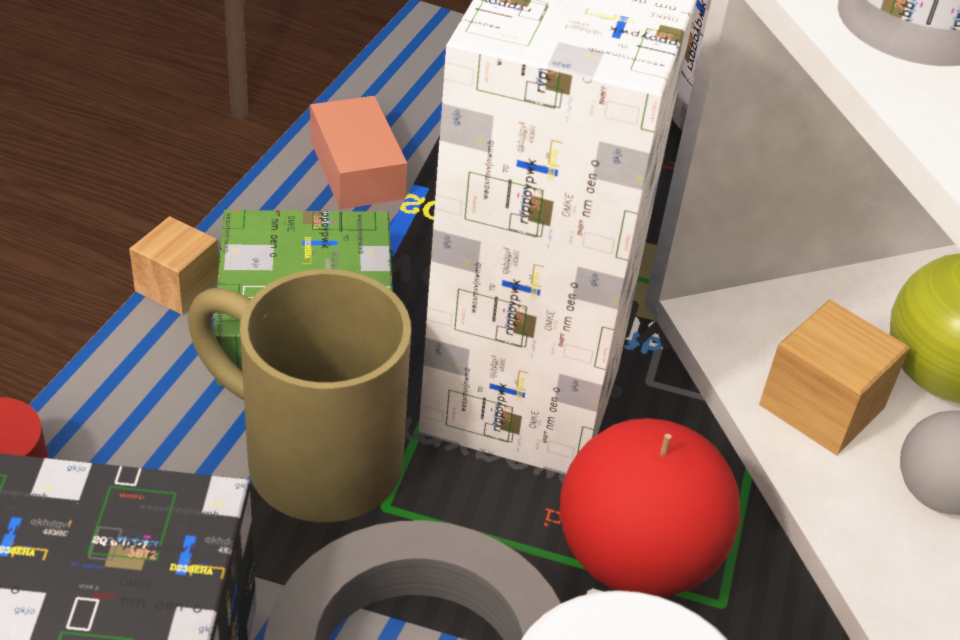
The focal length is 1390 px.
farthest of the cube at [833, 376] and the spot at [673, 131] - The spot at [673, 131].
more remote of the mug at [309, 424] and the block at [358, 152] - The block.
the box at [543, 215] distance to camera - 50.2 cm.
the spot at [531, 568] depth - 52.9 cm.
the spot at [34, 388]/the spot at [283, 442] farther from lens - The spot at [34, 388].
